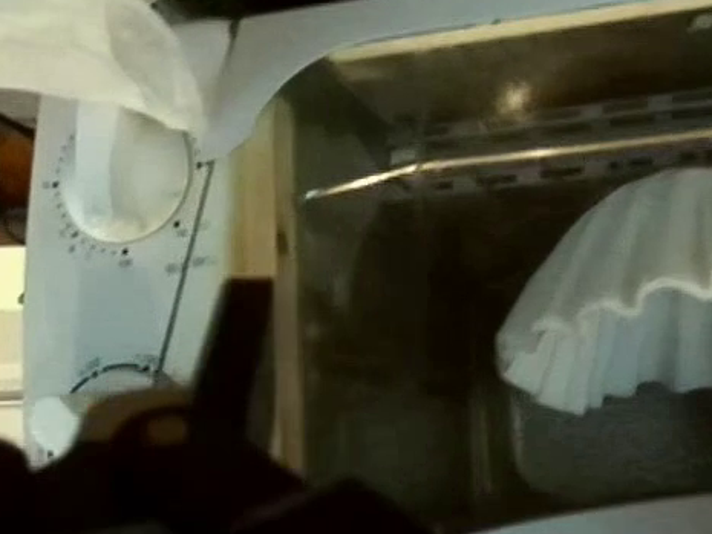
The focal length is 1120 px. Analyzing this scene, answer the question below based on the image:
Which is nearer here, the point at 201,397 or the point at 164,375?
the point at 201,397

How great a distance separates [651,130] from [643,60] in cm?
4.4

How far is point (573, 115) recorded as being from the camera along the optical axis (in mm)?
367

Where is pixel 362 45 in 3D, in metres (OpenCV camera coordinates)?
(0.002, -0.062, 0.308)

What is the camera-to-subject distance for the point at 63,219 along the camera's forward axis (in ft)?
1.044

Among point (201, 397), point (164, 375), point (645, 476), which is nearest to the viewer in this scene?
point (201, 397)

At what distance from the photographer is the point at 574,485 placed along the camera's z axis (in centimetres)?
46.5

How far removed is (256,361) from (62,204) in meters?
0.203

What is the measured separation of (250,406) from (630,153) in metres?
0.270

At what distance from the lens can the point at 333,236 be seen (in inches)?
13.41

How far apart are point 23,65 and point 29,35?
0.042 feet

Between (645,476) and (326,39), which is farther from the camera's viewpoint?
(645,476)

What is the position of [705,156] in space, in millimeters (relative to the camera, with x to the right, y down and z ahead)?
(115, -36, 367)

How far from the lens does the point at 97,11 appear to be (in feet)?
0.874

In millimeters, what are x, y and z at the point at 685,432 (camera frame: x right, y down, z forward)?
(131, 65, 451)

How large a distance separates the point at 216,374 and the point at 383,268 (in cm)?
25.0

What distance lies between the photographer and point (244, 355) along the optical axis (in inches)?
5.18

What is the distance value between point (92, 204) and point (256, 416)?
0.614 feet

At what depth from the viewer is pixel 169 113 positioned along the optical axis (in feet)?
0.955

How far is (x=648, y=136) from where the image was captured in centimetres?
36.4

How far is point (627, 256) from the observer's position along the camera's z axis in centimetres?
30.2

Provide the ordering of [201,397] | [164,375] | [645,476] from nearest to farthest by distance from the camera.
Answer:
[201,397] → [164,375] → [645,476]
